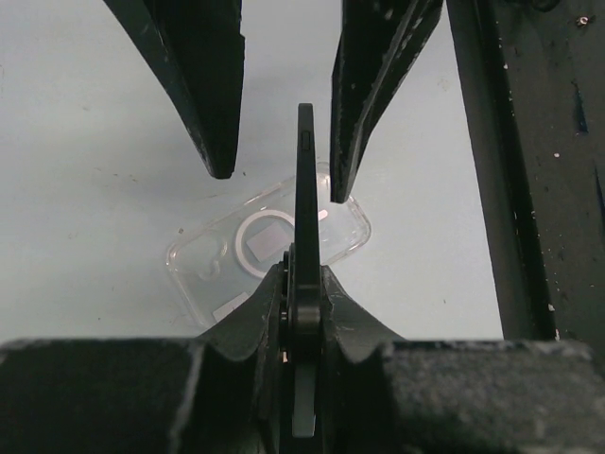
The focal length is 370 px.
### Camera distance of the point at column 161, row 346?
3.4 cm.

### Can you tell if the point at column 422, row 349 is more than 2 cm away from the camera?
Yes.

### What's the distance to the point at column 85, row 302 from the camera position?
28.0 cm.

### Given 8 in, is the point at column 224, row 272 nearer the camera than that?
No.

